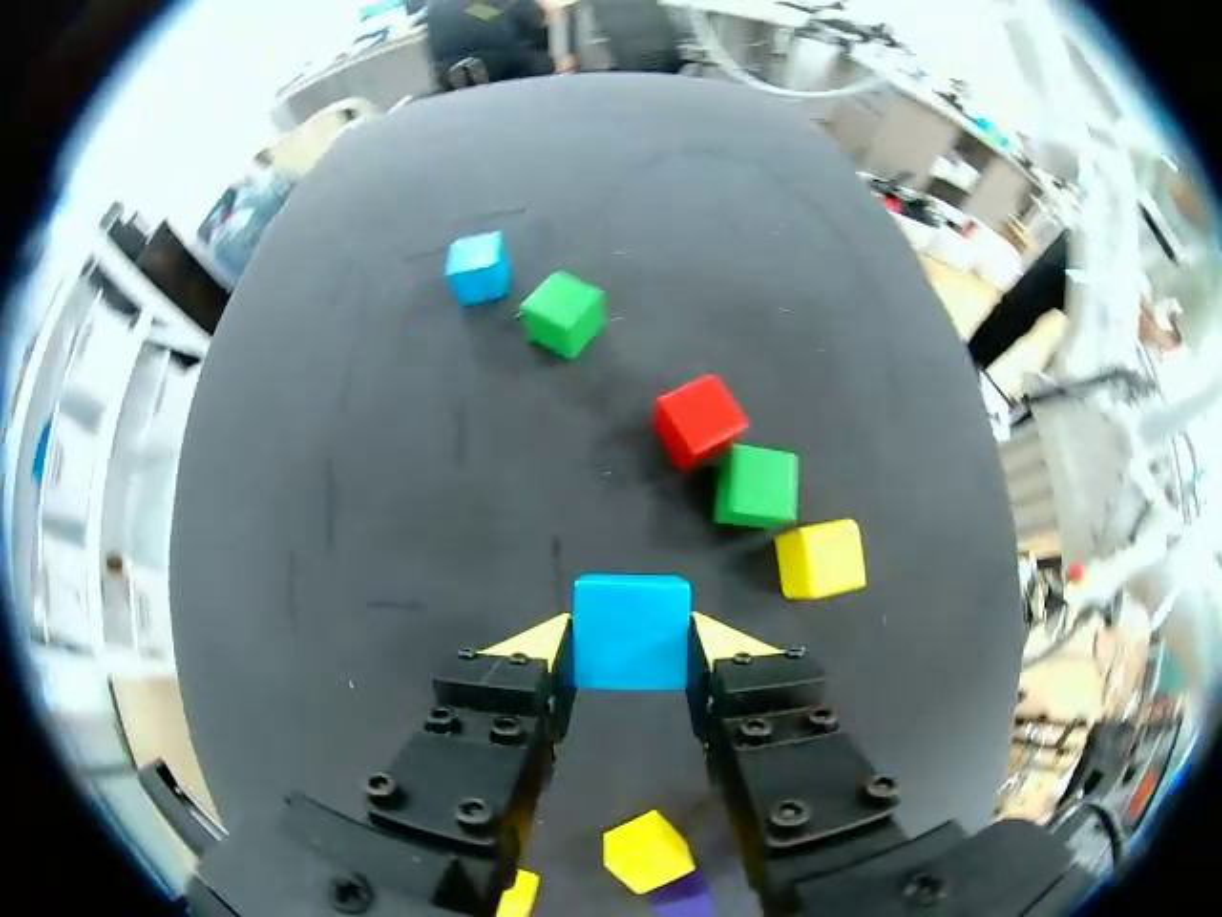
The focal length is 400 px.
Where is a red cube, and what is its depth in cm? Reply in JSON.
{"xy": [699, 417], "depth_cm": 17.5}
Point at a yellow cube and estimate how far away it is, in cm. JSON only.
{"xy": [820, 556], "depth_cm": 15.9}
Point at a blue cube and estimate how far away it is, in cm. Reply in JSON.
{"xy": [634, 627], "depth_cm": 9.7}
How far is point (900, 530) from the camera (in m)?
0.20
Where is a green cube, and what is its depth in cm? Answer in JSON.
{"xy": [758, 488], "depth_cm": 16.6}
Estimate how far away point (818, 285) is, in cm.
24.3
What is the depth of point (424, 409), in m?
0.20
